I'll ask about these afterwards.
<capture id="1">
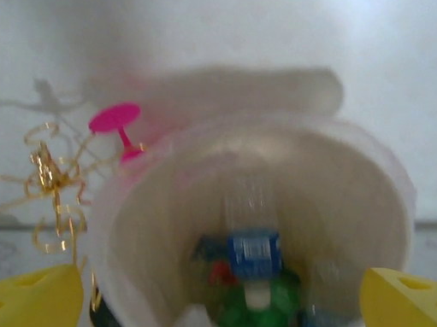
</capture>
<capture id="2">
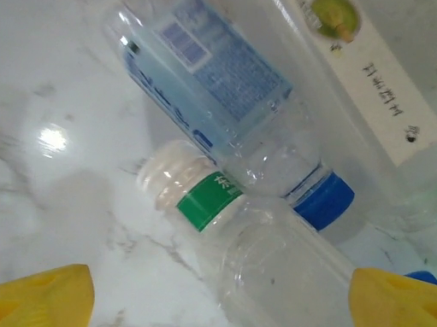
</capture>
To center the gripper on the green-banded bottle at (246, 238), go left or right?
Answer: right
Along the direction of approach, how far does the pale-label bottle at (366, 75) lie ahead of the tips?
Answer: 9.8 cm
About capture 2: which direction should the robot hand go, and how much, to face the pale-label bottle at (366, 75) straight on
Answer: 7.1 cm to the right, then 3.8 cm up
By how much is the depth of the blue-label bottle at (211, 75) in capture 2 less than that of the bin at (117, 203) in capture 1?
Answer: 16.7 cm
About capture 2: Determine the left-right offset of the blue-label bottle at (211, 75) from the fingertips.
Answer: 0.6 cm to the left
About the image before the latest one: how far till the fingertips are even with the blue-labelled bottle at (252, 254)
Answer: 23.1 cm
